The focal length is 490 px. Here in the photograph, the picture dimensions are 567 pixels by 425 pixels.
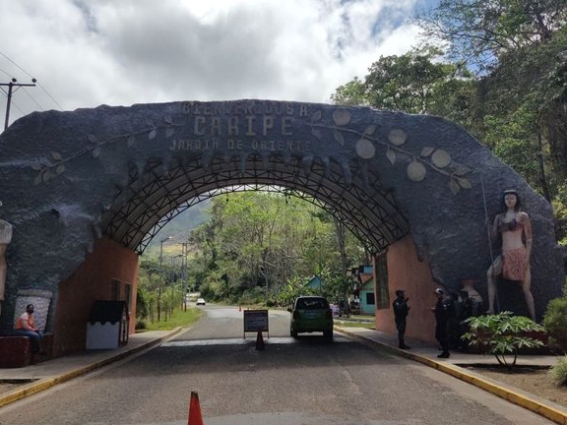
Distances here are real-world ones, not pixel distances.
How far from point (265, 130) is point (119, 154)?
174 inches

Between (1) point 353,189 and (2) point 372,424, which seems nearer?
(2) point 372,424

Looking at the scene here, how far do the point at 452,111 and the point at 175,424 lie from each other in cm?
2661

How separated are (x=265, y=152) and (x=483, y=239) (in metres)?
6.85

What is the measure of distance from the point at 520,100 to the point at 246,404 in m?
19.6

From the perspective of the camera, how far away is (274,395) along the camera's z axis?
316 inches

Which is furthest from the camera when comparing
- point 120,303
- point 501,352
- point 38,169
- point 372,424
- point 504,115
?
point 504,115

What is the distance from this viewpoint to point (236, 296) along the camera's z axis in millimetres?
73398

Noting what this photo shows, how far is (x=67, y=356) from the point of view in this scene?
1386 cm

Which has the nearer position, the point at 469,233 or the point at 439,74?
the point at 469,233

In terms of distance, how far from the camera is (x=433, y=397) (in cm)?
790

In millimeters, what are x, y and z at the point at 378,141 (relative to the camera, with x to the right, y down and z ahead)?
(2874, -2167, 14895)

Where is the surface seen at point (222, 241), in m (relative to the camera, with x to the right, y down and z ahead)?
(-8.80, 4.20, 70.26)

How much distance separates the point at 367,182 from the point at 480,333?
5386 mm

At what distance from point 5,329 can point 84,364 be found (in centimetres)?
244

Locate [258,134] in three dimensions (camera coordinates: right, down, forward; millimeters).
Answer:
(-769, -2382, 14785)

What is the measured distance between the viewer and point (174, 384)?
9.46 meters

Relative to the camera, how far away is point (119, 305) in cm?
1697

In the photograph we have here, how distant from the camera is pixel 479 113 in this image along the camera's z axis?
85.8 ft

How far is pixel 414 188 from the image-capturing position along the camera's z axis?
14774mm

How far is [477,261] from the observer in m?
14.2

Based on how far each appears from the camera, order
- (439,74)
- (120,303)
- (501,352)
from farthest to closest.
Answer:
(439,74) > (120,303) > (501,352)
